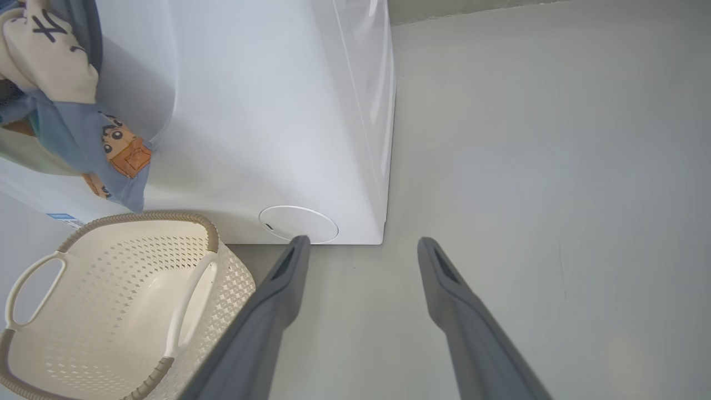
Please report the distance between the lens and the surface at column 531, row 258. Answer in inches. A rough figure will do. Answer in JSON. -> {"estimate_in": 14}
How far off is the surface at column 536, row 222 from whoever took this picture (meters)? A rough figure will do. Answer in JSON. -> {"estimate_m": 0.38}
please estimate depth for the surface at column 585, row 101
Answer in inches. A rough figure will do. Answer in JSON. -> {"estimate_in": 19}
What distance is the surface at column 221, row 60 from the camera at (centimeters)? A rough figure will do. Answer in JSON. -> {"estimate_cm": 18}
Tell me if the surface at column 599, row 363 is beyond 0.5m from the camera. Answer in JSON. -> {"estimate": false}
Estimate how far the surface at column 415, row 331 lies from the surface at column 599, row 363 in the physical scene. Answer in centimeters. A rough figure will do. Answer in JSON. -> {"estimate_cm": 19}
